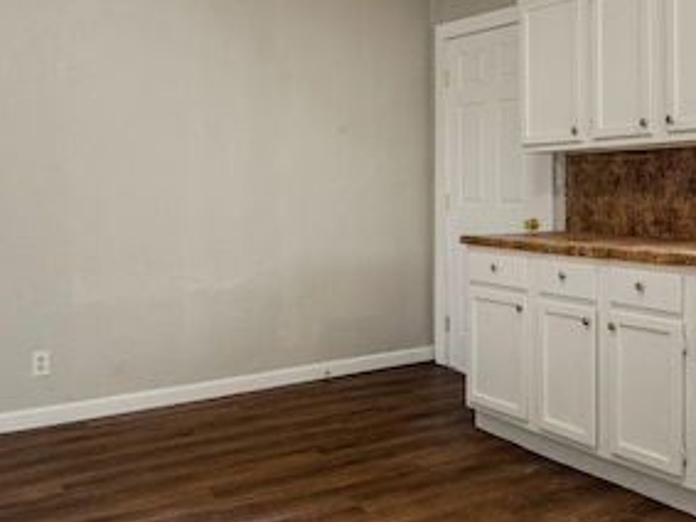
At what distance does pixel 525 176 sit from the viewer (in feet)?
13.7

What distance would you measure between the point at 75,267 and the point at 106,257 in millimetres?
153

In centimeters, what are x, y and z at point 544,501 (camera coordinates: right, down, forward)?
(72, 86, 282)

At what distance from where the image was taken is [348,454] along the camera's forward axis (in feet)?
11.1

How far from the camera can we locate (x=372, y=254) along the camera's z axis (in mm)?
4804

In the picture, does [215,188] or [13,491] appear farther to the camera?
[215,188]

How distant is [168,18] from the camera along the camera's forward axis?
160 inches

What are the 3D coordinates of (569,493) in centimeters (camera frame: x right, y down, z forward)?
(83, 86, 288)

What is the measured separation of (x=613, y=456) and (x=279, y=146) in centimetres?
251

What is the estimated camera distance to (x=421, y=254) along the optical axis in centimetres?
497

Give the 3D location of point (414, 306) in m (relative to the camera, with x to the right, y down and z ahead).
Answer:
(0.44, 0.28, 4.98)

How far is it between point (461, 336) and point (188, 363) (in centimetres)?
162

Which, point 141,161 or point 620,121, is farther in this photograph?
point 141,161

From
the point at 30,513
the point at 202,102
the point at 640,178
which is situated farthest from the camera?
the point at 202,102

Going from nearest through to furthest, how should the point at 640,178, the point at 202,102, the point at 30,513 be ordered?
the point at 30,513 → the point at 640,178 → the point at 202,102

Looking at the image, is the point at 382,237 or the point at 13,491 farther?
the point at 382,237

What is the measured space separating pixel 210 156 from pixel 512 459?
87.7 inches

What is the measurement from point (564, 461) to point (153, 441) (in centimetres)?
181

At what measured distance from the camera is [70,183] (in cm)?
390

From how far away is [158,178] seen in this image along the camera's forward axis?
4.11 meters

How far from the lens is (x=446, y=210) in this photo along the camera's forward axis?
4.85 metres

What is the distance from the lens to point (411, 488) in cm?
300

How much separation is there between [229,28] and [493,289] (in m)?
2.07
